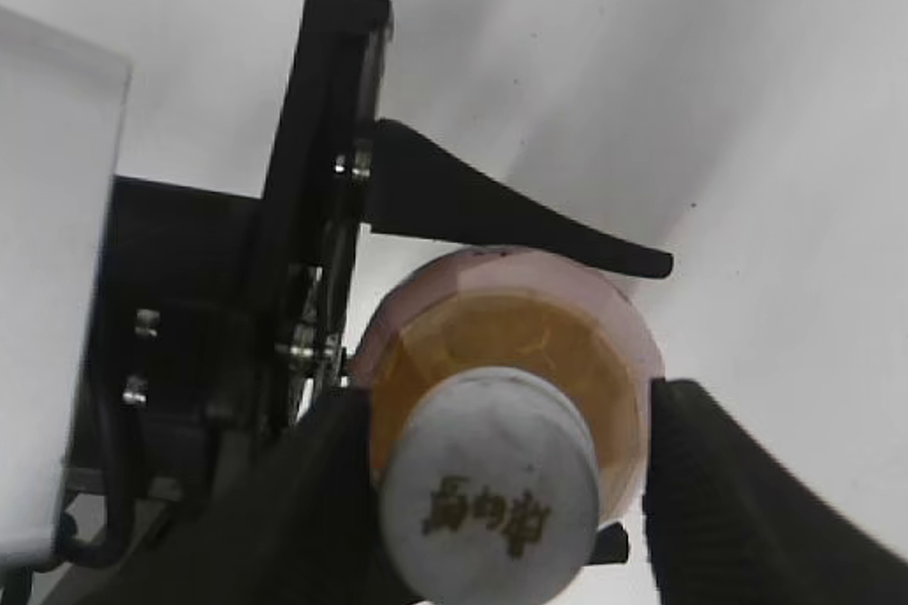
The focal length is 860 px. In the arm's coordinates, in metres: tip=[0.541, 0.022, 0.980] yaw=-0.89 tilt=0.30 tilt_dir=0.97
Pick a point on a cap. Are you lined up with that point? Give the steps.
Cap: pixel (484, 516)
Spot straight below the gripper: (509, 448)
Gap right in the picture ≈ -0.003 m
Gap up in the picture ≈ -0.007 m
Picture right, in the arm's axes = (cos(yaw), sin(yaw)) = (cos(-0.89), sin(-0.89)) = (0.629, -0.777)
Picture up, in the arm's axes = (-sin(yaw), cos(yaw)) = (0.777, 0.629)
Move = gap right × picture right + gap up × picture up = -0.003 × (0.629, -0.777) + (-0.007) × (0.777, 0.629) = (-0.007, -0.002) m
Goal = tip + move = (0.541, 0.022) + (-0.007, -0.002) = (0.534, 0.020) m
Distance to move = √((-0.007)² + (-0.002)²) = 0.007 m
Lined up (within 0.02 m)? 0.007 < 0.02, so yes
